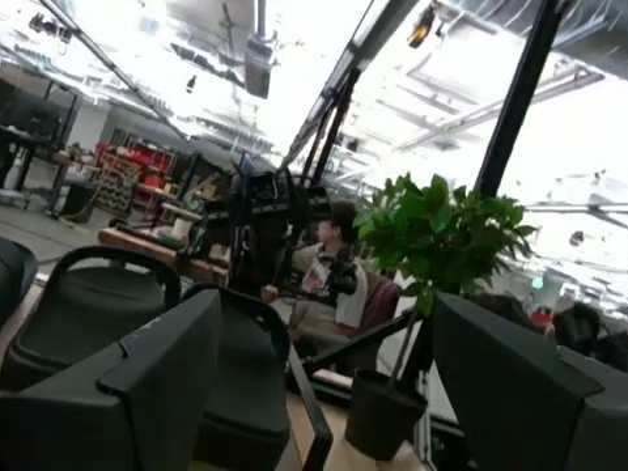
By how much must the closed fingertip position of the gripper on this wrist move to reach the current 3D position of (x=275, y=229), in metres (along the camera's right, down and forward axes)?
(-0.062, -0.029, 0.510)

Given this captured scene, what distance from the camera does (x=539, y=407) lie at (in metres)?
0.067

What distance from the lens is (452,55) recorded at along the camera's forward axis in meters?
3.879

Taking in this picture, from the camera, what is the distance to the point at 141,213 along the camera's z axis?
5583 mm

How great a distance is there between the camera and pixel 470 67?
393.1cm

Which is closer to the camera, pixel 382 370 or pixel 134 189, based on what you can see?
pixel 382 370

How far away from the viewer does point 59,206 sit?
17.850ft

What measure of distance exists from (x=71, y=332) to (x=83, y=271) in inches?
5.11

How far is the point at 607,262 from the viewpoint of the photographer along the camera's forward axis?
445.2 centimetres

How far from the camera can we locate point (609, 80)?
307.6 cm

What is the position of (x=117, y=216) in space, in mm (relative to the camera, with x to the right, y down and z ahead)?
(-2635, -254, 5536)

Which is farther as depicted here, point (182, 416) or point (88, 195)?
point (88, 195)

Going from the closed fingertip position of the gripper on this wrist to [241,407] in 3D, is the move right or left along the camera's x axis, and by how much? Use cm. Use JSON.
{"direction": "left", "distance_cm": 4.8}

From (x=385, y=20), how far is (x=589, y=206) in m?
3.267

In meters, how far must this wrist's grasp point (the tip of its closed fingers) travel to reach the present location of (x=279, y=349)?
0.248

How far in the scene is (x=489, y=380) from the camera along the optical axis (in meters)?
0.080

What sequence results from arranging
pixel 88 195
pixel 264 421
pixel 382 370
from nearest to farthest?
pixel 264 421 → pixel 382 370 → pixel 88 195

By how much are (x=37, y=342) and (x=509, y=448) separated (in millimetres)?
246

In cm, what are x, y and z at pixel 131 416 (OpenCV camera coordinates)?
(-2.6, 2.6, 5.9)

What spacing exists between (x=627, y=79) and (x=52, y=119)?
5.839 m

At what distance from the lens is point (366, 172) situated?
5338 mm

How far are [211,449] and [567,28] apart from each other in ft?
9.855

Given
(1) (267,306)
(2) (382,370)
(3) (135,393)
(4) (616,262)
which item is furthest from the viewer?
(4) (616,262)

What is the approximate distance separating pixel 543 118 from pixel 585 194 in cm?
116.2

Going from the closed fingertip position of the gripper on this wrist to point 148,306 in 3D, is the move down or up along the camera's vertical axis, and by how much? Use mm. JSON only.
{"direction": "down", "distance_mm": 39}

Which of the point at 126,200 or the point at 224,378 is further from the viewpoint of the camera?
the point at 126,200

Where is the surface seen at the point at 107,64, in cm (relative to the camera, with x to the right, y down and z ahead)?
(-260.6, -215.8, 522.2)
